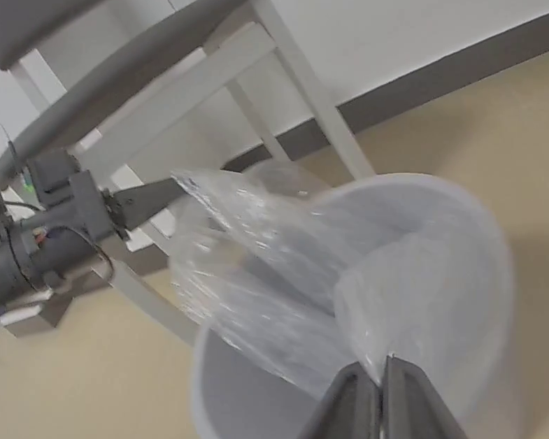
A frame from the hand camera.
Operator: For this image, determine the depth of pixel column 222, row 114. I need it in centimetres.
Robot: ~99.8cm.
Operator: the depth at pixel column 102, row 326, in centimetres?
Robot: ~105.8cm.
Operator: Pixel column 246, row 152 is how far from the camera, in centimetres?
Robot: ~105.7cm.
